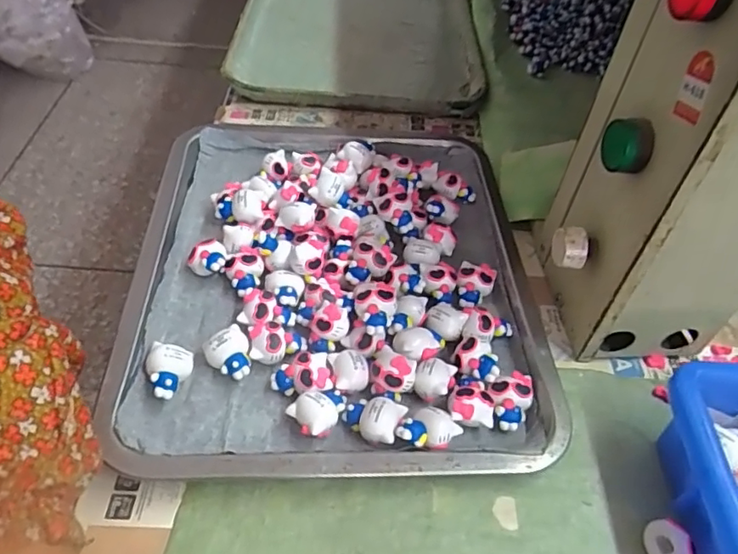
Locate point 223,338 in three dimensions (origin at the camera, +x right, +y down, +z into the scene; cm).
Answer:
(-8.6, 3.7, 34.2)

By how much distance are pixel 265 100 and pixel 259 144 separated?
87 mm

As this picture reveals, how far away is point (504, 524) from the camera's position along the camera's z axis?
0.301m

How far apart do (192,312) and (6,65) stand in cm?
188.7

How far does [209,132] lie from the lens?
1.594ft

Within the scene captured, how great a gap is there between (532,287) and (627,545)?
0.179 metres

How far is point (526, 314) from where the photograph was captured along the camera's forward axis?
15.90 inches

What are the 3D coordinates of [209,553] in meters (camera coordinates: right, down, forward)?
(-0.079, 0.136, 0.284)

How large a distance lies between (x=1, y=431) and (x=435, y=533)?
20.5 centimetres

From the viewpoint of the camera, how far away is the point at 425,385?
0.333m

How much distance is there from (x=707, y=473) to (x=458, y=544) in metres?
0.122

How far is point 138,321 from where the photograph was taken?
1.142 feet

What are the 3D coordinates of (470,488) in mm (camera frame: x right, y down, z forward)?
(55, 115, 315)

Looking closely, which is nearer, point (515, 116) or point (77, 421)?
point (77, 421)

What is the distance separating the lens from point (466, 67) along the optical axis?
23.86 inches

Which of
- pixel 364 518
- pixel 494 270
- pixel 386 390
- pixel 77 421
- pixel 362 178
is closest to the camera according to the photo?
pixel 77 421

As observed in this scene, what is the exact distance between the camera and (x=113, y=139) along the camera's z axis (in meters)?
1.737

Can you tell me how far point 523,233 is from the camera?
457 millimetres

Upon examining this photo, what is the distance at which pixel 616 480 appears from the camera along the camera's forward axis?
32.3 cm

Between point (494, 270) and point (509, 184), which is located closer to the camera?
point (494, 270)

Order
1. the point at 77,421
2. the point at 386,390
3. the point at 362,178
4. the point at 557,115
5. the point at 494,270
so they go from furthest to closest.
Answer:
the point at 557,115 > the point at 362,178 > the point at 494,270 > the point at 386,390 > the point at 77,421

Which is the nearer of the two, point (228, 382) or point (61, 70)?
point (228, 382)

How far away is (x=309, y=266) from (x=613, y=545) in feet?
0.773
